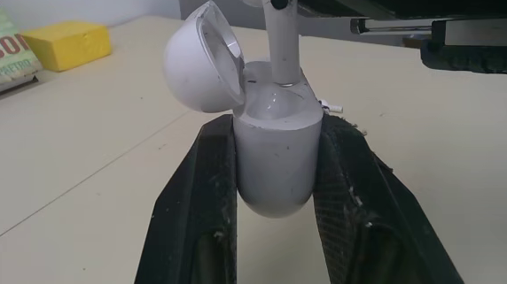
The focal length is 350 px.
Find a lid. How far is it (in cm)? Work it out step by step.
Pixel: (203, 63)
Edges: (183, 24), (226, 110)
Apparent span = √((226 − 183)² + (110 − 24)²) = 96 px
Actual span ≈ 2.1 cm
Distance from the camera = focal length × actual span / apparent span = 350 × 2.1 / 96 = 7.7 cm
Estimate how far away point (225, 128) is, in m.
0.08
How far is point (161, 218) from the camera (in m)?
0.06
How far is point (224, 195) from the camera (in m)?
0.06
